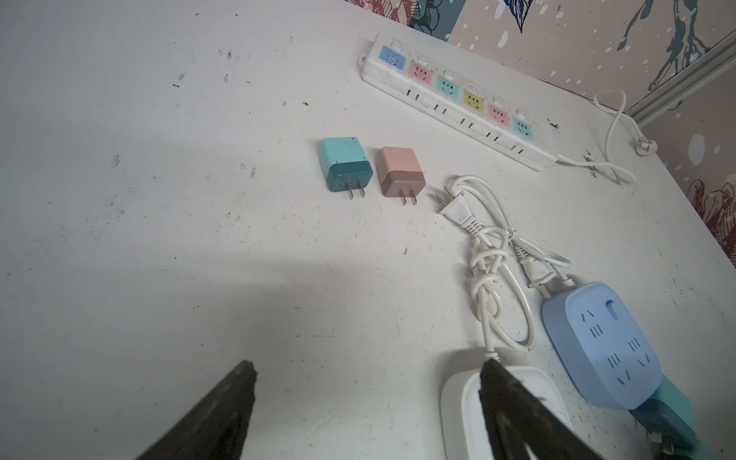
Input: Assuming the light blue socket block at (607, 353) and the white square socket block at (507, 127) were identical in real size, which would cover more pixels, the light blue socket block at (607, 353) or the white square socket block at (507, 127)?
Output: the light blue socket block
Input: Would cropping away the right half of this picture keep the white square socket block at (507, 127) in view?
Output: no
Input: Dragging both straight at the camera, does the light blue socket block at (607, 353) reach it after the white square socket block at (507, 127)?
Output: no
